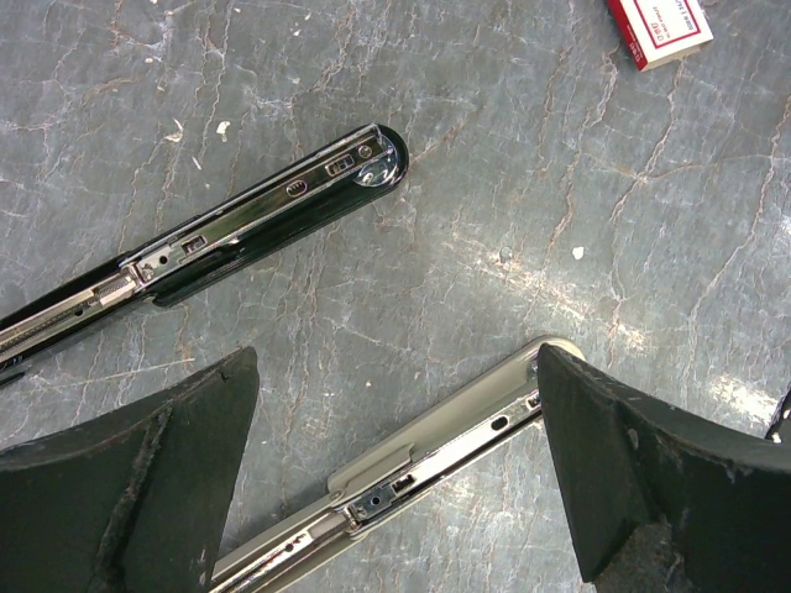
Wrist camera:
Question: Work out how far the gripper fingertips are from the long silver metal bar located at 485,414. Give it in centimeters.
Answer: 10.7 cm

